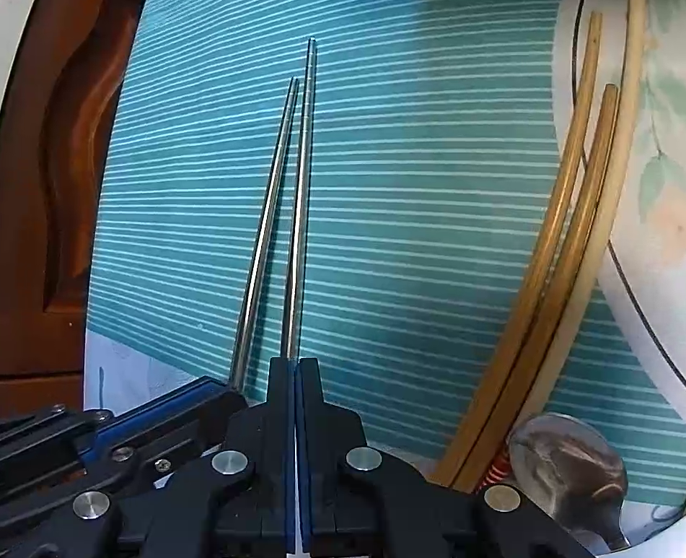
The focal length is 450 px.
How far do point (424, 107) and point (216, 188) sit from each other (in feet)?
0.38

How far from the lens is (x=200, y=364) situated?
8.78 inches

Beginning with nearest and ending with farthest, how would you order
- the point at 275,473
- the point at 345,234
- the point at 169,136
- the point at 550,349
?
the point at 275,473 → the point at 550,349 → the point at 345,234 → the point at 169,136

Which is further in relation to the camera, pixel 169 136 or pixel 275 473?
pixel 169 136

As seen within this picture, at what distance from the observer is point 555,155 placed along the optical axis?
137 mm

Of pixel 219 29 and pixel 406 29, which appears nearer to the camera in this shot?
pixel 406 29

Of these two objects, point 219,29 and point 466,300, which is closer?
point 466,300

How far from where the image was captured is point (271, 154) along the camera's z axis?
0.667 ft

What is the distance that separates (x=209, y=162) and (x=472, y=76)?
0.14 meters

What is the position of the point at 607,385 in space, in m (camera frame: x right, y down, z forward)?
(0.088, 0.035, 0.125)

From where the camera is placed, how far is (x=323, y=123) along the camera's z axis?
0.19 metres

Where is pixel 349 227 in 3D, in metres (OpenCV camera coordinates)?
(0.003, -0.021, 0.179)

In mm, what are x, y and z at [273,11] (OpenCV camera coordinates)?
(-34, -145, 206)

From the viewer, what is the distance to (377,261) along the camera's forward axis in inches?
6.79

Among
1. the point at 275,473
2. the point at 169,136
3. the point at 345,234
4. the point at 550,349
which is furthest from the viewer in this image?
the point at 169,136

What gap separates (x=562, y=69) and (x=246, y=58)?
16.2cm

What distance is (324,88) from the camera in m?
0.19

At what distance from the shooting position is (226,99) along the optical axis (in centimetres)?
22.2

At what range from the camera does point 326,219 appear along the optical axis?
186 mm

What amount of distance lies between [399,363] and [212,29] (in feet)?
0.72

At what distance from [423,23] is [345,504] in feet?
0.58

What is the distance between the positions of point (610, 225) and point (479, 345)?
0.06 meters

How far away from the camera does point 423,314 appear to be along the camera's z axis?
16.2 centimetres
